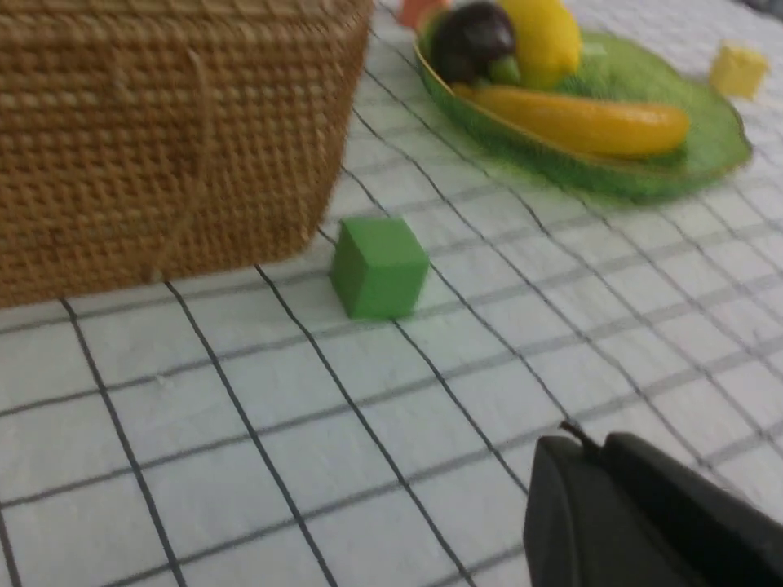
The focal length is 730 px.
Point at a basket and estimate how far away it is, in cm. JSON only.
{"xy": [47, 149], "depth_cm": 27.7}
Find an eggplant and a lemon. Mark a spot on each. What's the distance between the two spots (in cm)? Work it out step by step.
Eggplant: pixel (475, 37), depth: about 53.0 cm
Lemon: pixel (540, 74), depth: about 57.1 cm
Offset across the image: about 6.1 cm
Depth offset = 57.1 - 53.0 = 4.1 cm
Distance = sqrt(offset across the image^2 + depth offset^2) = sqrt(6.1^2 + 4.1^2) = 7.3 cm
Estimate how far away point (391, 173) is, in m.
0.462
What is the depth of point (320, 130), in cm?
33.2
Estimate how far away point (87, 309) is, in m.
0.321
